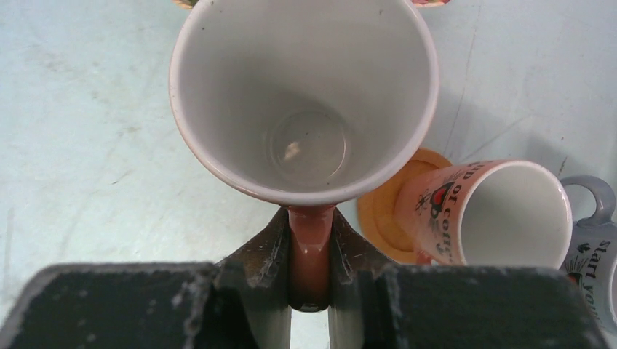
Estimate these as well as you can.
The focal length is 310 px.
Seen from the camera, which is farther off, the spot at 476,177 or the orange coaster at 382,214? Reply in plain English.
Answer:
Of the spot at 476,177 and the orange coaster at 382,214, the one sitting further away is the orange coaster at 382,214.
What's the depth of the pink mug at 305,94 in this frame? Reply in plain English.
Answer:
The distance from the camera to the pink mug at 305,94 comes out to 15.0 centimetres.
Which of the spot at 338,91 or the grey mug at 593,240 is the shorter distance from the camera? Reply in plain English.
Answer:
Between the spot at 338,91 and the grey mug at 593,240, the one that comes first in depth is the spot at 338,91.
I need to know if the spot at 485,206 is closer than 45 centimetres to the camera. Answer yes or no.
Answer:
yes
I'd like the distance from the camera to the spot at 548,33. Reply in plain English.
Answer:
The z-distance from the camera to the spot at 548,33 is 27.0 centimetres.
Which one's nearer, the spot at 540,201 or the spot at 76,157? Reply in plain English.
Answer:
In this photo, of the spot at 540,201 and the spot at 76,157, the one closer to the camera is the spot at 540,201.
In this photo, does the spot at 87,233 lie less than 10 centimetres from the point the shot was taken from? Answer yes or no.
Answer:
no
